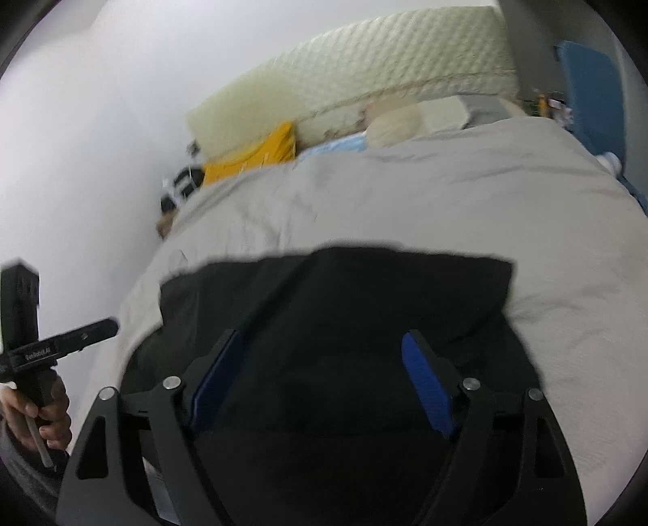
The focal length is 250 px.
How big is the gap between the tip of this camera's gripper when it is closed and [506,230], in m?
0.39

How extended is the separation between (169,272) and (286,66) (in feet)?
3.38

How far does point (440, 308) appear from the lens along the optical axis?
9.08 inches

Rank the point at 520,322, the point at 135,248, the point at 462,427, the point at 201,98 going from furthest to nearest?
1. the point at 135,248
2. the point at 201,98
3. the point at 520,322
4. the point at 462,427

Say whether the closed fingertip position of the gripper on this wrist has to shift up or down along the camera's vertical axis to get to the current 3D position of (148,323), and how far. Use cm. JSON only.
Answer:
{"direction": "down", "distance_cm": 14.0}

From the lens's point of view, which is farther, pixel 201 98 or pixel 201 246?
pixel 201 98

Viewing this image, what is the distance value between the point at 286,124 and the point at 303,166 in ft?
1.43

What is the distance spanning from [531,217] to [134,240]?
1.87m

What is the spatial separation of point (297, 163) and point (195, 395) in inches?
36.87

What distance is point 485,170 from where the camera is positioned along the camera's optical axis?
44.1 centimetres

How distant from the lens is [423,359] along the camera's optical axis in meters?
0.09

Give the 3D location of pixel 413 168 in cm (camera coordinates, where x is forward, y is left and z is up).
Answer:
(57.1, -23.6, 25.1)

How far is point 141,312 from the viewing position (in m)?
0.70

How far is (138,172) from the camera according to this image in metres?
1.30

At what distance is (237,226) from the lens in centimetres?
76.7

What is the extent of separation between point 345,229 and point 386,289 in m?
0.31

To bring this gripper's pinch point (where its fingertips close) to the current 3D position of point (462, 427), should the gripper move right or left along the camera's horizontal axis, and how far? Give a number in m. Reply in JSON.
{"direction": "right", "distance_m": 0.038}

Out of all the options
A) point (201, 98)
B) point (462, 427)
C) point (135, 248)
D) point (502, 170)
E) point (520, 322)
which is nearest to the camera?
point (462, 427)

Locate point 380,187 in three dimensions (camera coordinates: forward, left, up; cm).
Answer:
(58.5, -14.8, 19.6)

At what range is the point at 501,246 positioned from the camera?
320 millimetres

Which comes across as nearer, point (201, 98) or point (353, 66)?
point (353, 66)

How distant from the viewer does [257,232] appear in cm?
67.4

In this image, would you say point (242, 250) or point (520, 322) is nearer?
point (520, 322)

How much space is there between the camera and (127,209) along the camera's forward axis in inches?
49.12

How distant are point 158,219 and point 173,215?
244 millimetres

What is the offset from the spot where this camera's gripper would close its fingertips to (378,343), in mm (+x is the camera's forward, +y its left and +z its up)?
(79, -49, -31)

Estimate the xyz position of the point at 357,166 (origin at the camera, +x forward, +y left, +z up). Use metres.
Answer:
(0.691, -0.107, 0.297)
